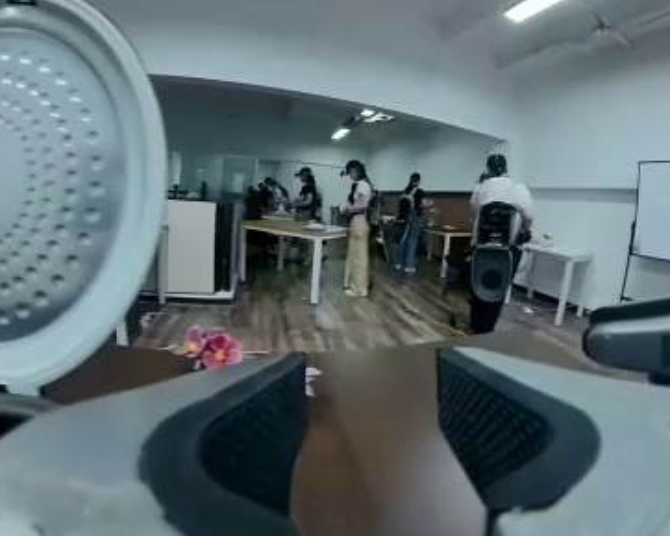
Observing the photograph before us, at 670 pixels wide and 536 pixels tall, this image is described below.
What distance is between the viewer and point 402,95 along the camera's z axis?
259.7cm

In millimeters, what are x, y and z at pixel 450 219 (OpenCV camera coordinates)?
(1918, -779, 4331)

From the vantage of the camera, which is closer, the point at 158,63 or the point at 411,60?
the point at 158,63

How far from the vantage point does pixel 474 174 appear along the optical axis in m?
3.736

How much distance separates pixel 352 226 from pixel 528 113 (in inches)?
109.33

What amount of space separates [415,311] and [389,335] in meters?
0.622

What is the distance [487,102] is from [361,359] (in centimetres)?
368.5

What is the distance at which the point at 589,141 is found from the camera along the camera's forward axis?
6.792 feet

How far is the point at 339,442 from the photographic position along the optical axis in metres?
0.400

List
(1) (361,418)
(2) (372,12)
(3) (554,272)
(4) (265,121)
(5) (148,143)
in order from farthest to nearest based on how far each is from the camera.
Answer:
(4) (265,121), (3) (554,272), (2) (372,12), (1) (361,418), (5) (148,143)

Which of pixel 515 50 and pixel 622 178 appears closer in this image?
pixel 622 178

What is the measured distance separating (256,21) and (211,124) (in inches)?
93.35

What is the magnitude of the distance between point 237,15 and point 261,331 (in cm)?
293.2

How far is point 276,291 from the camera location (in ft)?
10.269

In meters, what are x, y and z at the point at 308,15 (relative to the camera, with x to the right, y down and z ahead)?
(-0.354, -2.522, 2.132)

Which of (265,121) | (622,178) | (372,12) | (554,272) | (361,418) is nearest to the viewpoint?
(361,418)

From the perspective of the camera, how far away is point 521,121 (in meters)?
2.878

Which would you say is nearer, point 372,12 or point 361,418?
point 361,418

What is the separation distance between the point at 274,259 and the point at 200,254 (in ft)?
6.066

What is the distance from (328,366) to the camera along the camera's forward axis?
0.591 meters

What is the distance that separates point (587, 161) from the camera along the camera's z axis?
7.035 ft

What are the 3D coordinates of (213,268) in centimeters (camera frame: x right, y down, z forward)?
(-114.0, 3.2, 259.3)

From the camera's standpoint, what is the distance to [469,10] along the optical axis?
1984 mm
